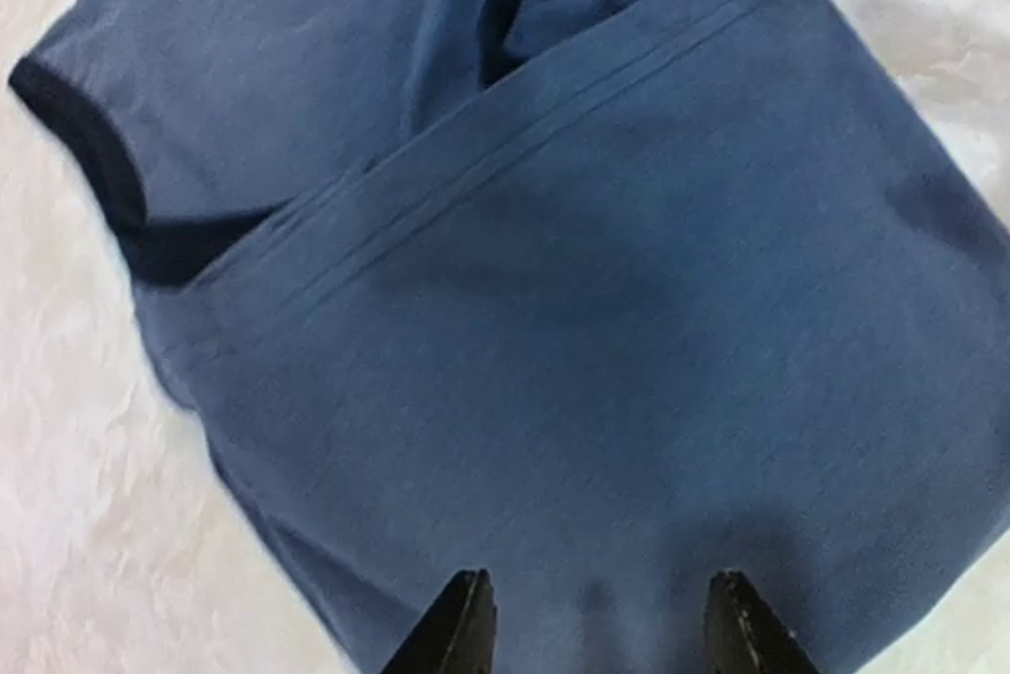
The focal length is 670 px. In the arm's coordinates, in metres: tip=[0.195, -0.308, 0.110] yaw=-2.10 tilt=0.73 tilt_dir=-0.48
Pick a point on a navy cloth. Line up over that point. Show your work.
Navy cloth: at (556, 263)
Going straight down, the gripper lands at: (613, 535)
Offset right in the image: about -0.018 m
Offset up in the image: about 0.082 m
Image right, in the arm's axes = (cos(yaw), sin(yaw)) = (cos(-2.10), sin(-2.10)) = (-0.505, -0.863)
Image up, in the arm's axes = (-sin(yaw), cos(yaw)) = (0.863, -0.505)
Move = offset right * image right + offset up * image up = -0.018 * (-0.505, -0.863) + 0.082 * (0.863, -0.505) = (0.080, -0.026) m
Goal = tip + move = (0.195, -0.308) + (0.080, -0.026) = (0.275, -0.334) m
Distance to move = sqrt(0.080^2 + (-0.026)^2) = 0.084 m
Lined up already (within 0.02 m)? 0.084 >= 0.02, so no
